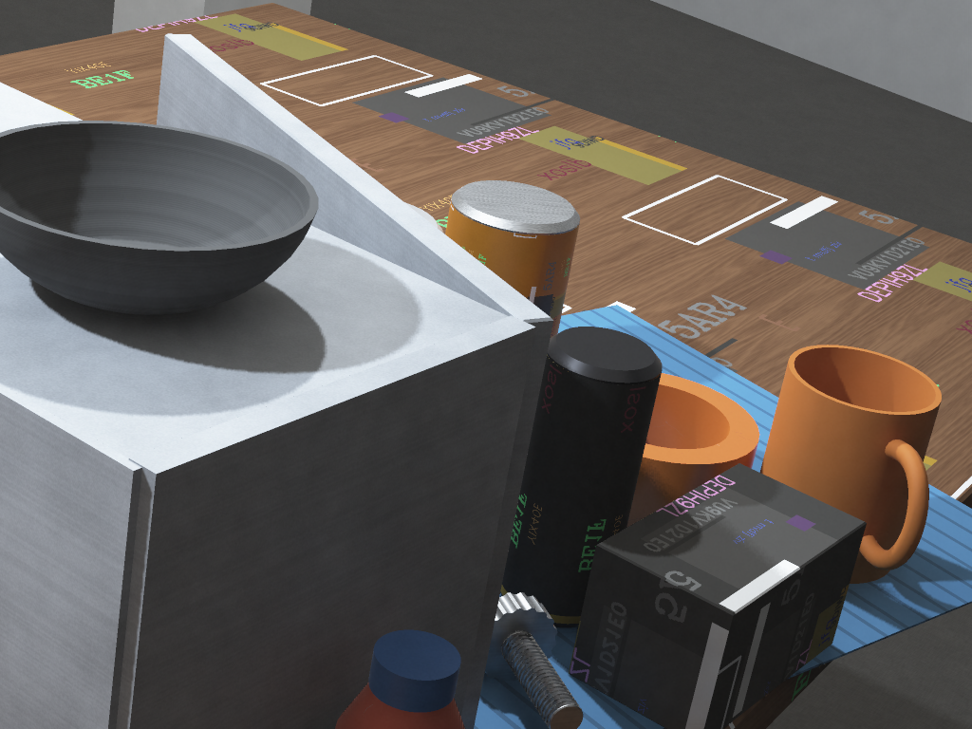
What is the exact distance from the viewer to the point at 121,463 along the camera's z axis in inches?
21.96

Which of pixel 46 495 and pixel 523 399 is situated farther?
pixel 523 399

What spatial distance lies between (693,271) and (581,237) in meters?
0.085

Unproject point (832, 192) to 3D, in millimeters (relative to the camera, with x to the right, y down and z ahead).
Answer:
(670, -333, 3678)

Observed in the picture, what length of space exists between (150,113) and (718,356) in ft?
1.663

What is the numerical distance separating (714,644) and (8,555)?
31.9cm

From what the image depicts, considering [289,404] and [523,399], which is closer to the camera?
[289,404]

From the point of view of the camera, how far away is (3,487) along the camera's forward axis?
596mm

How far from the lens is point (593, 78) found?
4.128m

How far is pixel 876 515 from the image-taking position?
3.124 ft

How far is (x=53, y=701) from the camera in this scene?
0.608 m

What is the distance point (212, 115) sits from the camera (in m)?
0.920

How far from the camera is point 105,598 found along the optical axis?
22.75 inches

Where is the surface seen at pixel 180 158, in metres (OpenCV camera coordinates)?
(-0.114, -0.077, 0.714)

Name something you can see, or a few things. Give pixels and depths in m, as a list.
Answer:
- box (715, 599): 0.796 m
- can (580, 463): 0.844 m

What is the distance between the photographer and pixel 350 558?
657mm

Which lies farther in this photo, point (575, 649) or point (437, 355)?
point (575, 649)

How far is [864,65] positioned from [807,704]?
8.903 feet
